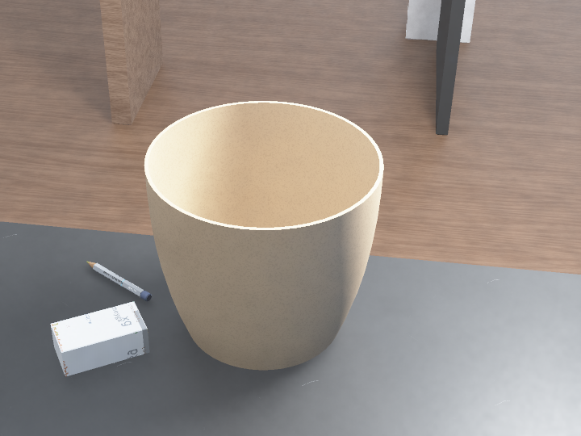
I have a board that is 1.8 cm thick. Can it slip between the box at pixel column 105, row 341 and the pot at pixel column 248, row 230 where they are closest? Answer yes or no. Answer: yes
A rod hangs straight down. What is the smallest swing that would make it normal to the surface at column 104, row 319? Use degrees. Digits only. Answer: 0
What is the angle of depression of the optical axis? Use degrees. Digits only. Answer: 36
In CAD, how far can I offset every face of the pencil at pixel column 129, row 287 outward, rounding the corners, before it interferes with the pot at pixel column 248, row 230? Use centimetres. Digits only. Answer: 3.9
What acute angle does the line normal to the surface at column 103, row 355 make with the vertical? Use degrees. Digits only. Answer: 90
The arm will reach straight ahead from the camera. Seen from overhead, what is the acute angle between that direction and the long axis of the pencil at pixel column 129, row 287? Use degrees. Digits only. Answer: 53
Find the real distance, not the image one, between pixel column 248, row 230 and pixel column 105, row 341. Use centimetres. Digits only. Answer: 22.3
